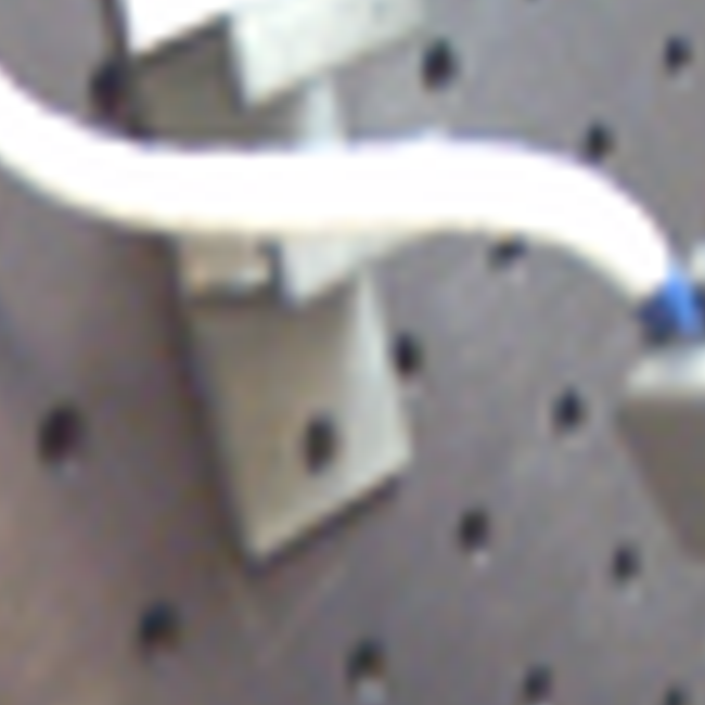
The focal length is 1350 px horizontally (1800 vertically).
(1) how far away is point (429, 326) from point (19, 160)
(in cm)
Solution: They're about 7.4 cm apart.
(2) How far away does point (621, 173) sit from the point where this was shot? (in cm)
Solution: Maybe 22.1 cm.
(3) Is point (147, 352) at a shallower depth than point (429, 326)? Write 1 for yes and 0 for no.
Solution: 1
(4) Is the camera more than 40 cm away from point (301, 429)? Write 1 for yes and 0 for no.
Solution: 0
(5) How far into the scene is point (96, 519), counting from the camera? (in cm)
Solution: Roughly 16.8 cm.
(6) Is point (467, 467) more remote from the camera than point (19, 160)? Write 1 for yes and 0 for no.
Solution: 1
